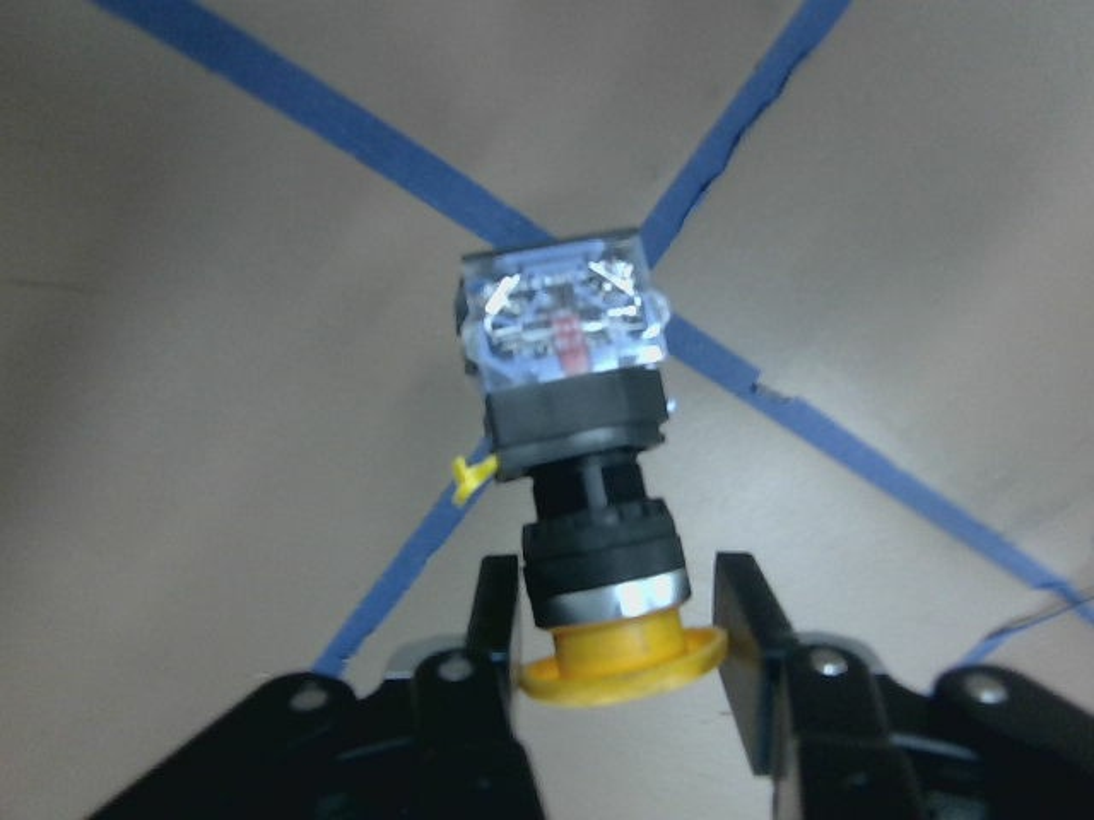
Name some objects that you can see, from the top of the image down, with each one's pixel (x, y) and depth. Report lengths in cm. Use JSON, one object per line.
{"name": "blue tape", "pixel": [809, 26], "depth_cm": 18.1}
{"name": "blue tape", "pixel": [188, 28], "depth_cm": 15.1}
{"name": "blue tape", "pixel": [698, 351], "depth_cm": 21.6}
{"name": "blue tape", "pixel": [436, 528], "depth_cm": 22.2}
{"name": "blue tape", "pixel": [994, 641], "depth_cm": 32.6}

